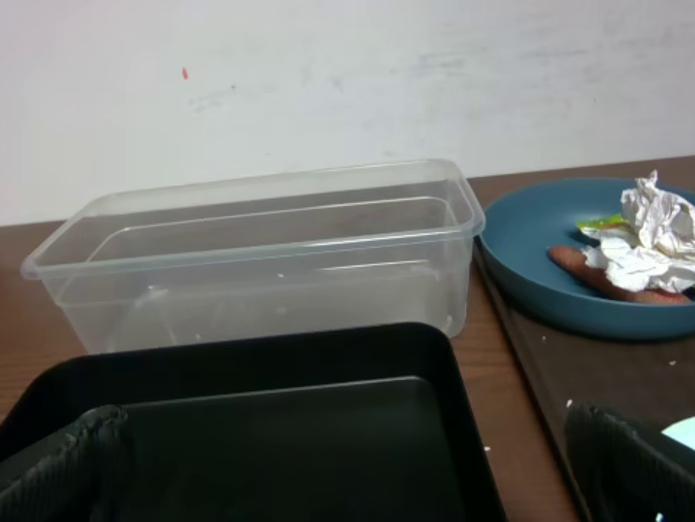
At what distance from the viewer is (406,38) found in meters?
0.524

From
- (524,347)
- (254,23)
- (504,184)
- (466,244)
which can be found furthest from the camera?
(504,184)

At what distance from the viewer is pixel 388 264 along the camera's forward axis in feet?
1.037

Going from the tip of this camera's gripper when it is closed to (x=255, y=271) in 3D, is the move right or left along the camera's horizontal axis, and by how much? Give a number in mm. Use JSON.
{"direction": "left", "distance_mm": 61}

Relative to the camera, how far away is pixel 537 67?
0.538 metres

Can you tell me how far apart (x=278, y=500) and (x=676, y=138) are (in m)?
0.621

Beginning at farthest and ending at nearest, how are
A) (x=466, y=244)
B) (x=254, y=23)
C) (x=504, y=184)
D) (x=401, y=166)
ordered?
(x=504, y=184) > (x=254, y=23) > (x=401, y=166) > (x=466, y=244)

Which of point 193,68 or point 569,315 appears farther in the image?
point 193,68

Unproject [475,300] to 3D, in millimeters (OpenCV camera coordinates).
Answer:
(106, 33, 388)

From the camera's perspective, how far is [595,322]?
1.023 ft

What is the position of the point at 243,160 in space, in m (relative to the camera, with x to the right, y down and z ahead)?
(-0.132, -0.128, 0.598)

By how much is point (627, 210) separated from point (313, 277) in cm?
25.5

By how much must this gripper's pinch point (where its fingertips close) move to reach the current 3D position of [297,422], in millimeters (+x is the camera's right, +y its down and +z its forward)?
(-31, 70, 207)

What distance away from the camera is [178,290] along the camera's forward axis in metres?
0.329

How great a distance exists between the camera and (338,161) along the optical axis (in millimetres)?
599

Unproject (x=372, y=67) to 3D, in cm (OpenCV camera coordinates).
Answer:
(2.9, -22.2, 54.0)

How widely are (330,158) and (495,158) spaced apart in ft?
0.686

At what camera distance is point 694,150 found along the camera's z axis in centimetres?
58.7

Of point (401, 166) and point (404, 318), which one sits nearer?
point (404, 318)

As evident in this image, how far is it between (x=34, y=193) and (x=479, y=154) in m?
0.587

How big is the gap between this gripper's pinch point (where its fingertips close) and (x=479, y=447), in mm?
166

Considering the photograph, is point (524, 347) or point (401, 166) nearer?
point (524, 347)

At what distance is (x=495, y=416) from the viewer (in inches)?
11.34

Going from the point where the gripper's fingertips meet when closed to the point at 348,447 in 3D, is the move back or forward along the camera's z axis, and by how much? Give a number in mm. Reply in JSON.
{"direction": "forward", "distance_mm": 186}

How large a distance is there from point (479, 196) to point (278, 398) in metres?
0.353

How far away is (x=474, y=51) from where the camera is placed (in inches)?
20.89

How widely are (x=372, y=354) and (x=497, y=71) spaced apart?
1.285 feet
